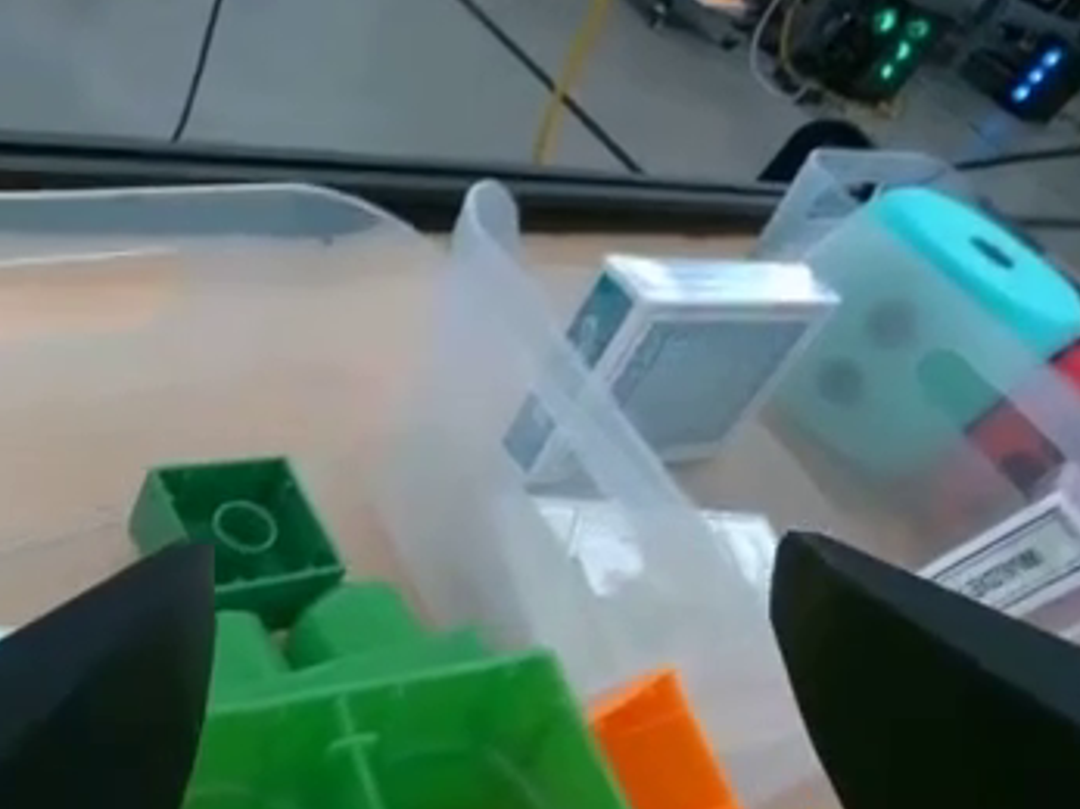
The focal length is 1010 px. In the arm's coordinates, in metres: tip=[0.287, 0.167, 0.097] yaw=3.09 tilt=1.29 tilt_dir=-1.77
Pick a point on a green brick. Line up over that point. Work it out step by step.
Green brick: pixel (234, 505)
Spot straight below the gripper: (317, 783)
Error right in the image ≈ -0.011 m
Error up in the image ≈ 0.075 m
Image right, in the arm's axes = (cos(yaw), sin(yaw)) = (cos(3.09), sin(3.09)) = (-0.999, 0.052)
Image up, in the arm's axes = (-sin(yaw), cos(yaw)) = (-0.052, -0.999)
Move = error right × image right + error up × image up = -0.011 × (-0.999, 0.052) + 0.075 × (-0.052, -0.999) = (0.007, -0.075) m
Target = tip + move = (0.287, 0.167) + (0.007, -0.075) = (0.294, 0.092) m
Distance to move = √(0.007² + (-0.075)²) = 0.075 m
Already lined up (within 0.02 m)? 0.075 ≥ 0.02, so no
